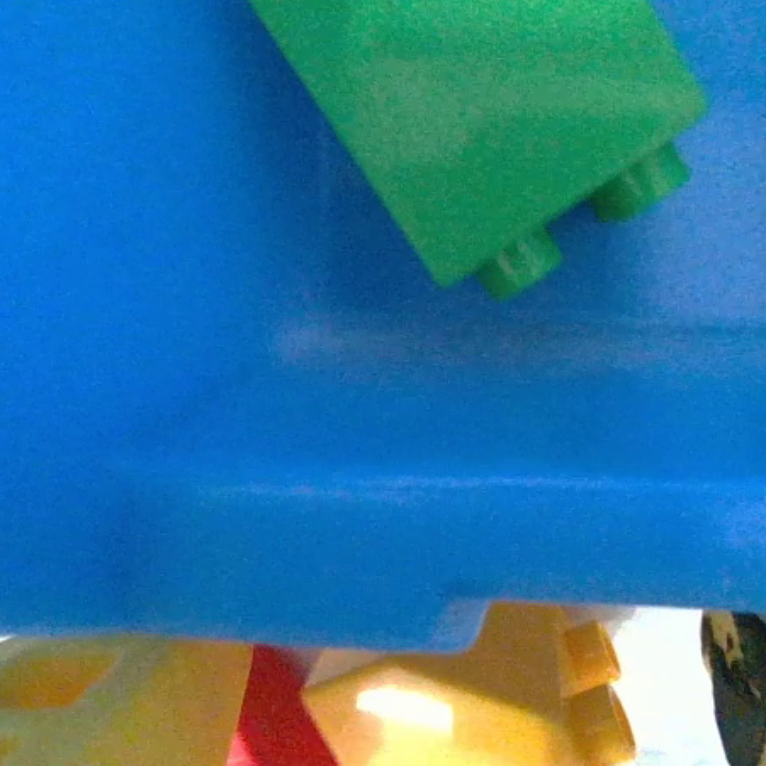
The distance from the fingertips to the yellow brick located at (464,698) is 1.4 cm.
